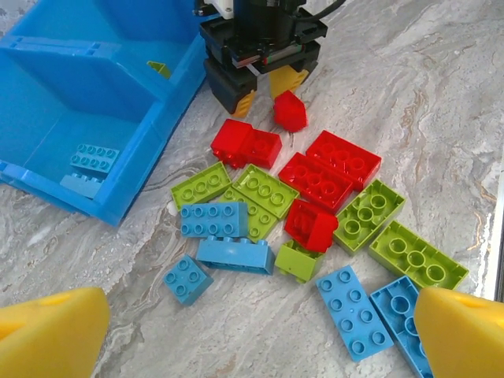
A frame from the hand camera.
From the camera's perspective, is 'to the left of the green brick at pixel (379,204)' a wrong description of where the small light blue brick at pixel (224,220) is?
no
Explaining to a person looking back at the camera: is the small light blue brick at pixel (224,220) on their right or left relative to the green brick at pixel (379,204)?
right
